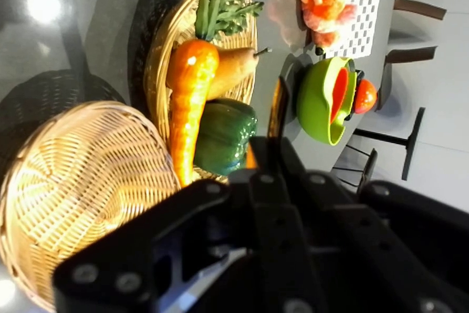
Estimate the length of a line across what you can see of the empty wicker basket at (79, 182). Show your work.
Physical span ≈ 14.4 cm
Opposite edges: (3, 263), (148, 119)
Span in the image = √((148 - 3)² + (263 - 119)²) = 204 px
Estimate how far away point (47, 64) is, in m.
0.30
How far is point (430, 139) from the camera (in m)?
2.88
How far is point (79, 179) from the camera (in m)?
0.34
